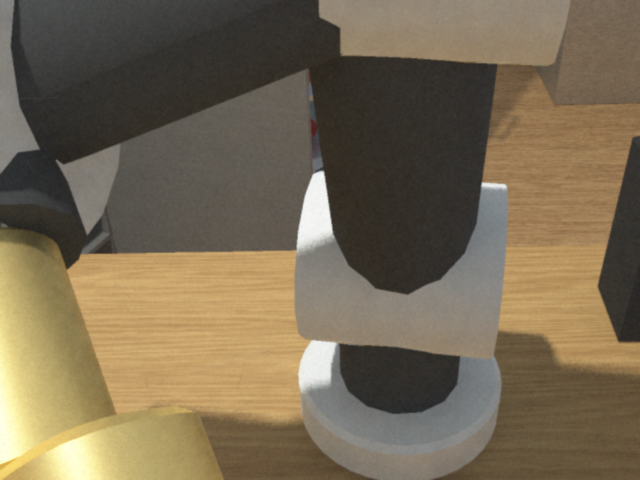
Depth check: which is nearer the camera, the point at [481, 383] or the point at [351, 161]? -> point at [351, 161]
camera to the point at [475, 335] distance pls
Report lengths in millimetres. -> 422
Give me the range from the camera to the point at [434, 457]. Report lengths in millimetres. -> 473
